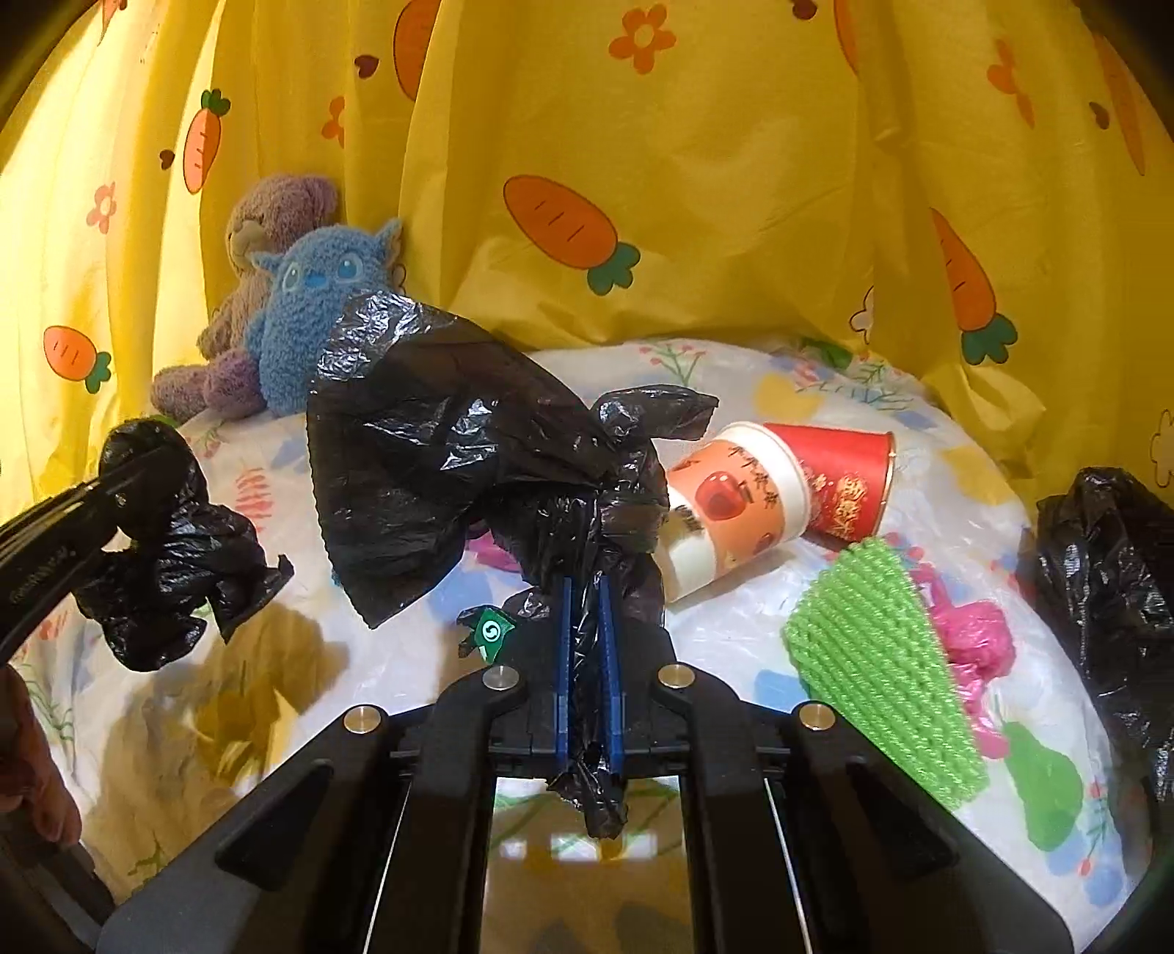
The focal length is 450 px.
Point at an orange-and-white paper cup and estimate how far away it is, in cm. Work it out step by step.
Position in the image: (739, 494)
Endpoints: (692, 453), (748, 559)
Apparent size = sqrt((748 - 692)**2 + (559 - 453)**2) = 120 px
Physical size ~ 5.7 cm
Distance from the camera = focal length * physical size / apparent size = 450 * 5.7 / 120 = 21.4 cm
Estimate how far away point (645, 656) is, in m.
0.087
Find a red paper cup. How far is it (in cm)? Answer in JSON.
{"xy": [845, 465], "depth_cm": 22.0}
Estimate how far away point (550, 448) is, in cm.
12.3
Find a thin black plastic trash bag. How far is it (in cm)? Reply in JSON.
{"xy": [205, 561], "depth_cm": 12.3}
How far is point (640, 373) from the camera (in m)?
0.397
